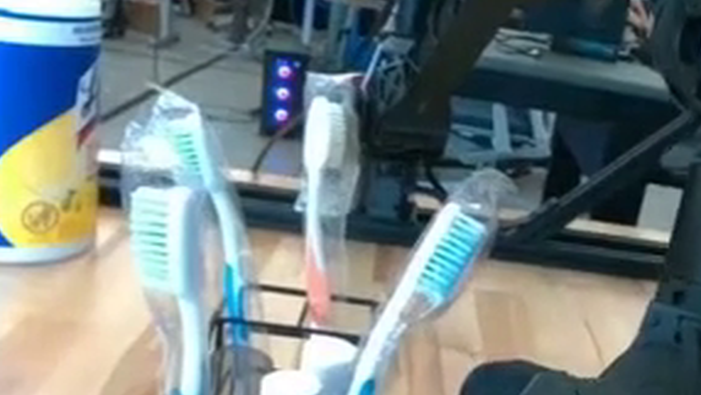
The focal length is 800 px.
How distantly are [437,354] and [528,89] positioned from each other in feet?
2.261

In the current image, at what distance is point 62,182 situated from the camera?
0.678m

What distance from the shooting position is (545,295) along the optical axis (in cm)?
74.8

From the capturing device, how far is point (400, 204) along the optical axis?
0.844 m

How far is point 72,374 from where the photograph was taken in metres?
0.531

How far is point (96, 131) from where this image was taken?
699 mm

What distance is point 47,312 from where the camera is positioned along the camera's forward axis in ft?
2.001

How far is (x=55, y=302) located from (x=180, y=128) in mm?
353

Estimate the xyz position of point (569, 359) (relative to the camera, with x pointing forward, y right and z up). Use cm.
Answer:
(62.2, 17.9, -13.2)

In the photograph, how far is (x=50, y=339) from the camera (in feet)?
1.884

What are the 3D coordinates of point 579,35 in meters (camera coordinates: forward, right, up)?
(1.359, 0.398, 0.281)

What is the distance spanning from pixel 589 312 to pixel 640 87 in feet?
1.909

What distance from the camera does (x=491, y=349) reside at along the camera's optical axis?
0.624 meters

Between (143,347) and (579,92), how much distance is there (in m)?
0.828

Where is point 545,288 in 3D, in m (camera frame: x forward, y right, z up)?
(0.769, 0.194, -0.090)

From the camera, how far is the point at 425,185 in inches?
34.52
